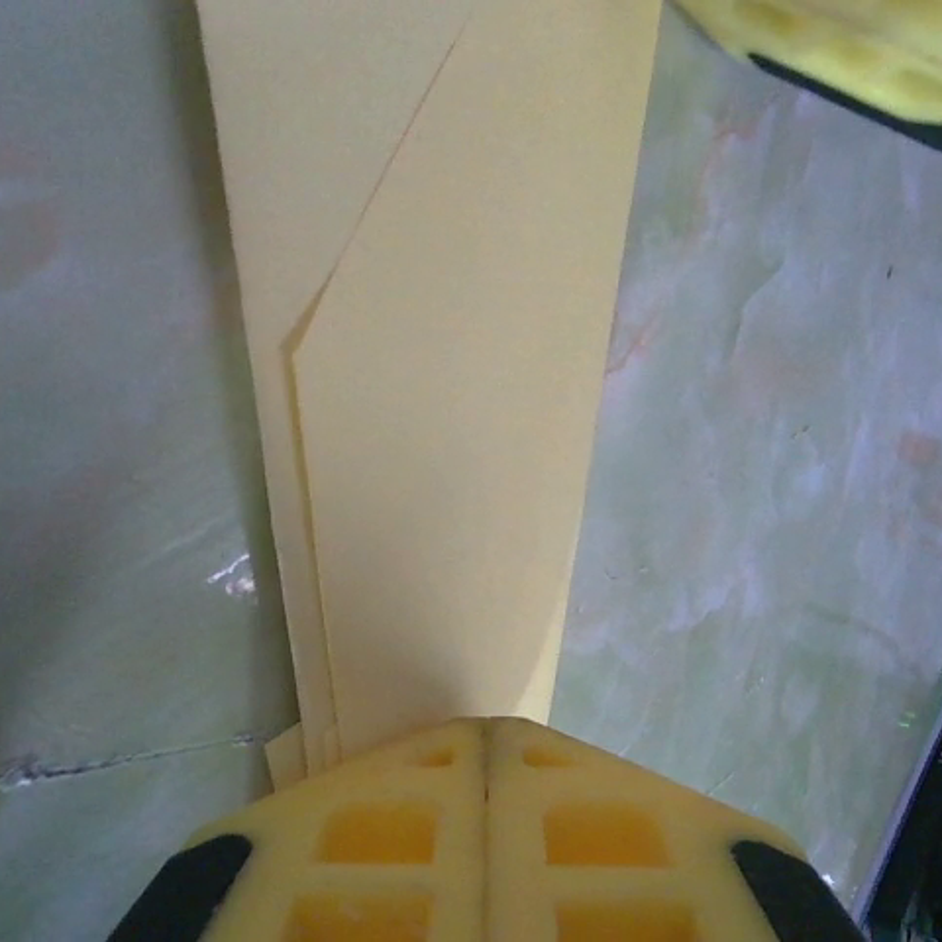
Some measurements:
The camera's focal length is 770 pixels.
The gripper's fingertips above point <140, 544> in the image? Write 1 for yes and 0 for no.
0.

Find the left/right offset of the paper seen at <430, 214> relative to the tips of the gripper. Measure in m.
0.006 m to the left, roughly.

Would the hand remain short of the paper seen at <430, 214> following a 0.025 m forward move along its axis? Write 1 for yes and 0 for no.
0

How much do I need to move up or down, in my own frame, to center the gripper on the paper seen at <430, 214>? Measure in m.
Jog 0.057 m up.

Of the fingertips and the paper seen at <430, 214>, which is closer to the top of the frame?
The paper seen at <430, 214> is closer to the top edge than the fingertips.

